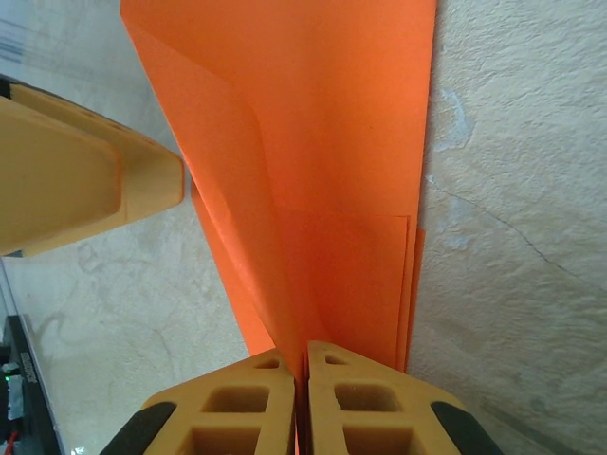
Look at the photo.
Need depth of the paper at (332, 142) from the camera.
~9.8 centimetres

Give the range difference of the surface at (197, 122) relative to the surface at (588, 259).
~3.5 centimetres

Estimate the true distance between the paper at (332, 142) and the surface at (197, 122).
~3.6 centimetres

